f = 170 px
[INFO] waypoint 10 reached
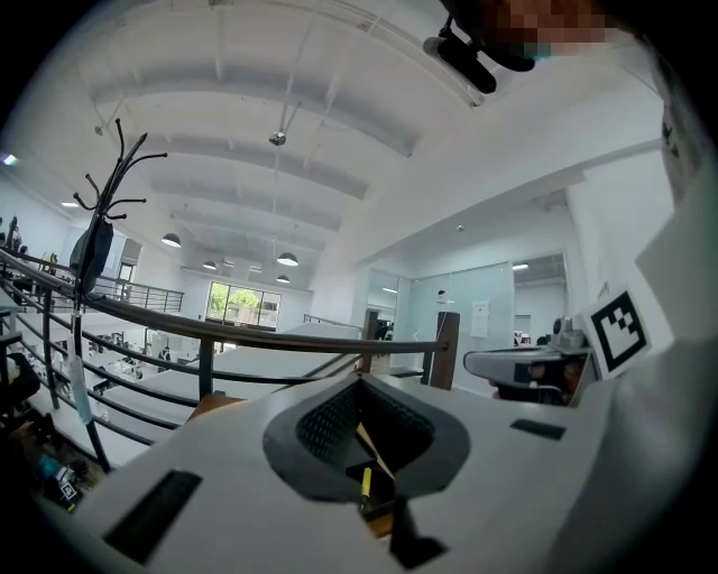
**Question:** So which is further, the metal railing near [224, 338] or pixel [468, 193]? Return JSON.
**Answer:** {"result": "pixel [468, 193]"}

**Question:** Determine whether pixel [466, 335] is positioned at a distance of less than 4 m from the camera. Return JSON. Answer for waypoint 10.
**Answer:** {"result": true}

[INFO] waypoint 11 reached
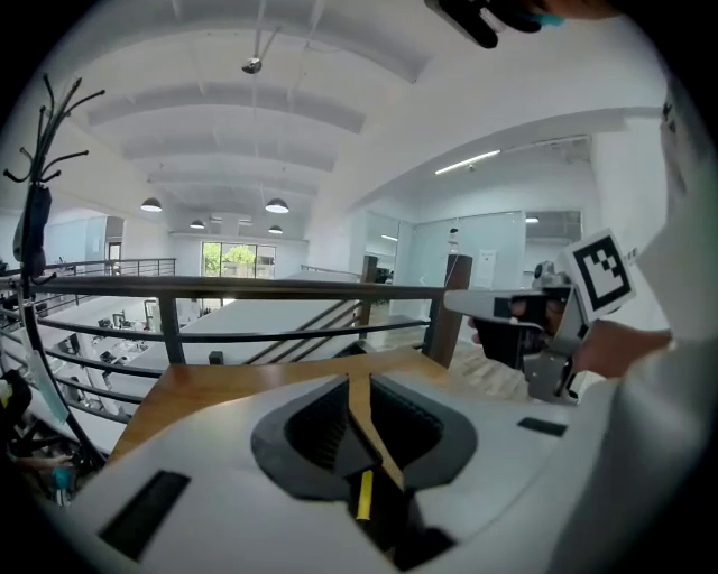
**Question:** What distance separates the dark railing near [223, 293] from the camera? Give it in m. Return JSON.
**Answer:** {"result_m": 0.53}

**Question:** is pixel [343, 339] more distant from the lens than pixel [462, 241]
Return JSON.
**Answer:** {"result": false}

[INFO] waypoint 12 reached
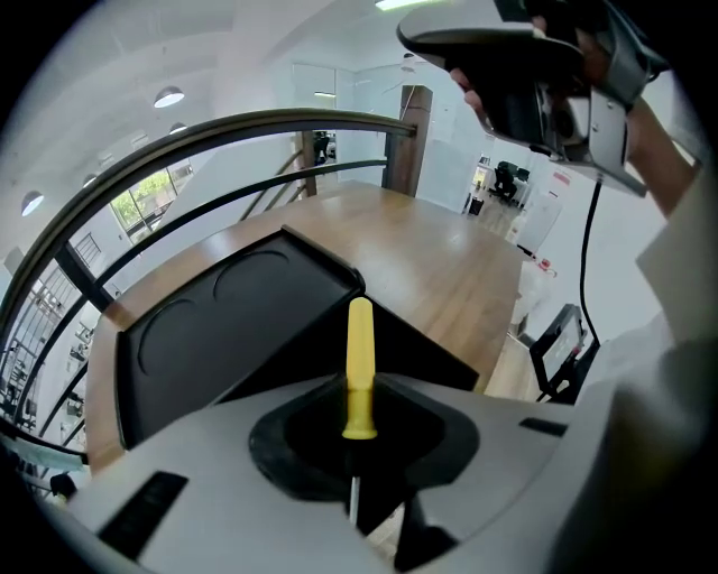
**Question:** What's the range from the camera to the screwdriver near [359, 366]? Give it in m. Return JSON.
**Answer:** {"result_m": 0.10}

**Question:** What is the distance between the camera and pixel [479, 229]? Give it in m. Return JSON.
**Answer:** {"result_m": 0.42}

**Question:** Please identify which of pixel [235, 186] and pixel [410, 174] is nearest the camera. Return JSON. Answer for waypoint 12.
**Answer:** {"result": "pixel [410, 174]"}

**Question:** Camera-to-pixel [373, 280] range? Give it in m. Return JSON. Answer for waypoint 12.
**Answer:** {"result_m": 0.26}

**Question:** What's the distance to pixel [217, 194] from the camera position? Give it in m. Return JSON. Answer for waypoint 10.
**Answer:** {"result_m": 3.51}

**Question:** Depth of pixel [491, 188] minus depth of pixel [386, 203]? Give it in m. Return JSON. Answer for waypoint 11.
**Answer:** {"result_m": -1.50}

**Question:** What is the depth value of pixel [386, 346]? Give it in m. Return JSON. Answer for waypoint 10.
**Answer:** {"result_m": 1.08}

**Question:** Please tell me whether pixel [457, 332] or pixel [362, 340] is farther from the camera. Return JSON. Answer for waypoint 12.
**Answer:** {"result": "pixel [457, 332]"}

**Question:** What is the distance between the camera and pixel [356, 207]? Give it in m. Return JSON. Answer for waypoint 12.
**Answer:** {"result_m": 0.46}

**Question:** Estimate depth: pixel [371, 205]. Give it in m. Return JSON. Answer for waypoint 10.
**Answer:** {"result_m": 3.32}

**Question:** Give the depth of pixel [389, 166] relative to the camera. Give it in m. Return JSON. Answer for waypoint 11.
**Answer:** {"result_m": 1.90}

